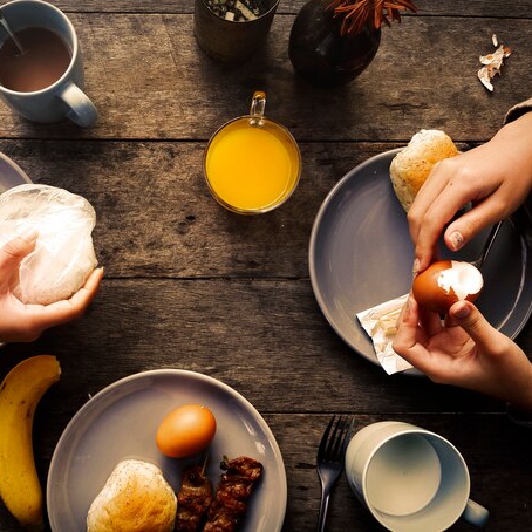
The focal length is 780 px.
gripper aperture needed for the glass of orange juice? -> About 89 mm.
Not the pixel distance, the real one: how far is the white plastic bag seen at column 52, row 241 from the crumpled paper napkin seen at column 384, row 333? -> About 309 mm apart.
